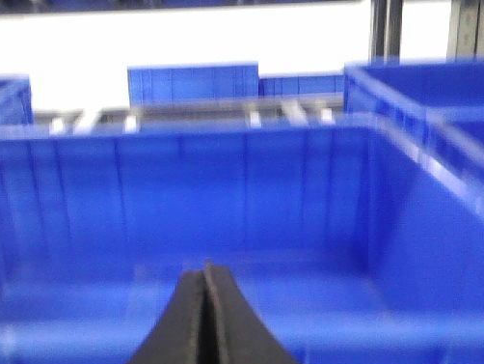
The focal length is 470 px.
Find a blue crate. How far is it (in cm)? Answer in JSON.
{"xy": [152, 86], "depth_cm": 157.5}
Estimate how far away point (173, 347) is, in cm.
7.9
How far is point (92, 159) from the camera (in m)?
0.514
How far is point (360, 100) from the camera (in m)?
0.705
